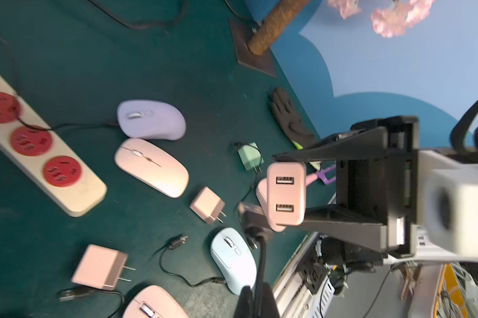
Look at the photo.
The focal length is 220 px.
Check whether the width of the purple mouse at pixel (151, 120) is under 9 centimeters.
yes
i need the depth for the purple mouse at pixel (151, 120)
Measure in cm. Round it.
about 35 centimeters
